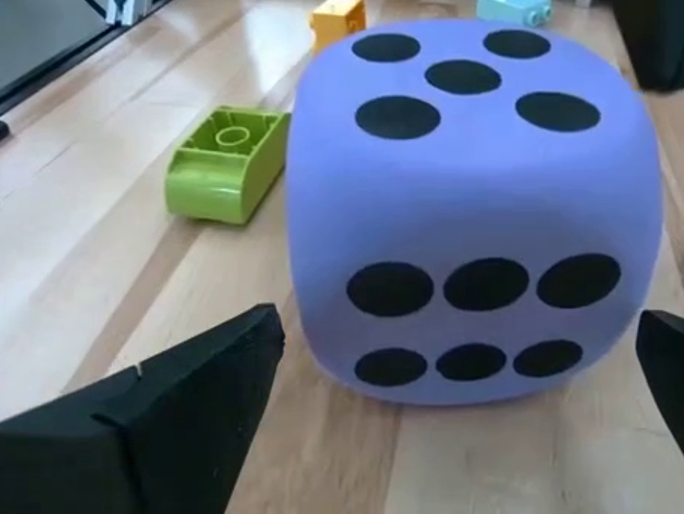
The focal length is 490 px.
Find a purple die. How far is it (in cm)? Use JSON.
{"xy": [473, 159], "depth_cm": 8.6}
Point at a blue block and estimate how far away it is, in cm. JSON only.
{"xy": [511, 5], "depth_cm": 32.2}
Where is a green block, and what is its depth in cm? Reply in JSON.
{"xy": [225, 167], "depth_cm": 18.4}
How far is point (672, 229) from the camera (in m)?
0.191
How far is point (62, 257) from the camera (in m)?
0.179
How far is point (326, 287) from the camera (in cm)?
9.6
